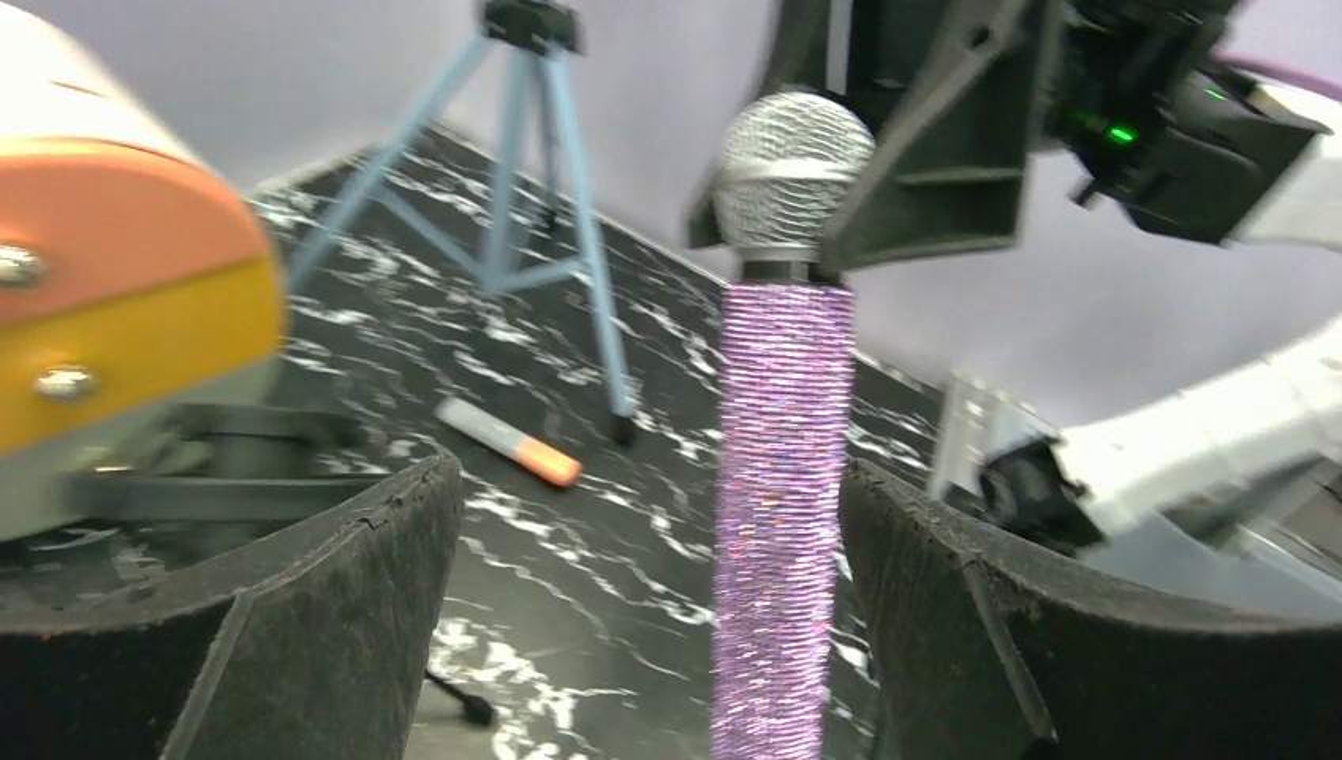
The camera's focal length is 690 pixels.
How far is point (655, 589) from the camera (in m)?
0.500
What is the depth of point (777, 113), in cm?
20.7
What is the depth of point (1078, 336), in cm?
71.4
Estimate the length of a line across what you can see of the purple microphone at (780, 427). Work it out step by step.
Physical span ~ 4.0 cm
Endpoints: (722, 422), (846, 433)
Apparent span = sqrt((846 - 722)**2 + (433 - 422)**2) = 124 px
